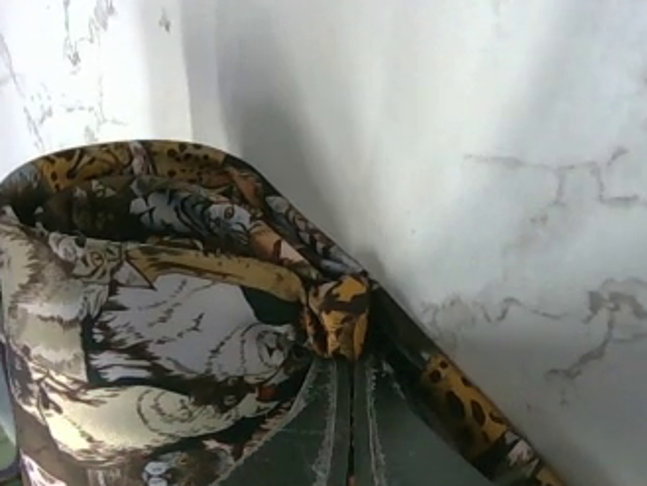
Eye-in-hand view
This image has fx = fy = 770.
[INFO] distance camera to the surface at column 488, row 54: 97 mm
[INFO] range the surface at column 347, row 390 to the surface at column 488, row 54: 55 mm
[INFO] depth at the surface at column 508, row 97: 97 mm
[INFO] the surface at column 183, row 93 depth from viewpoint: 172 mm
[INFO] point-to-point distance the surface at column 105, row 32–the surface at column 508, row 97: 128 mm
